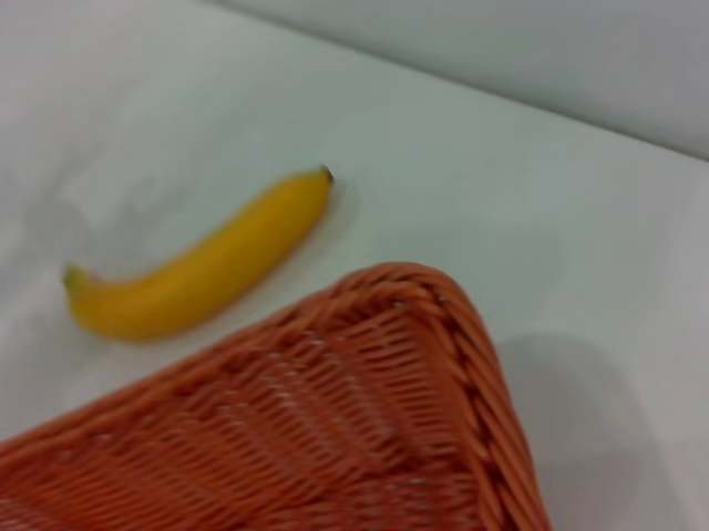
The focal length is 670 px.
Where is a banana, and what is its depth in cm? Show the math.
Position in the image: (198, 267)
Edges: (74, 318), (322, 219)
Span in pixels = sqrt((322 - 74)**2 + (318 - 219)**2) = 267 px
Physical span ~ 16.1 cm
Distance = focal length * physical span / span in pixels = 670 * 16.1 / 267 = 40.4 cm
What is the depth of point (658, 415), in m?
0.304
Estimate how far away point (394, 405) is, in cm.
28.6
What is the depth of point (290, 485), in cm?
29.8
